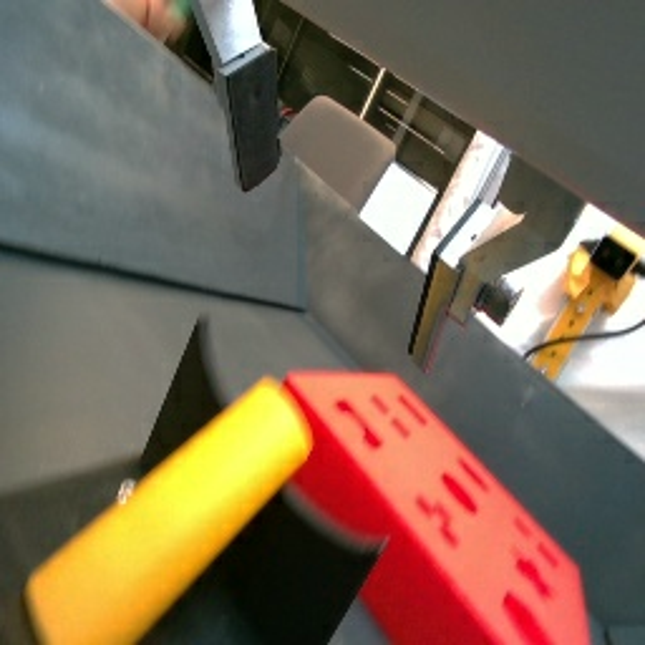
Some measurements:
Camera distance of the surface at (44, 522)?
15.6 centimetres
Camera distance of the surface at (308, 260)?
66.5 centimetres
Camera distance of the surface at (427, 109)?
399.8 centimetres
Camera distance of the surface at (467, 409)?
54.3 centimetres
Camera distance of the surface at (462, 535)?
27.0 centimetres
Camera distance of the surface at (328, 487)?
26.3 centimetres
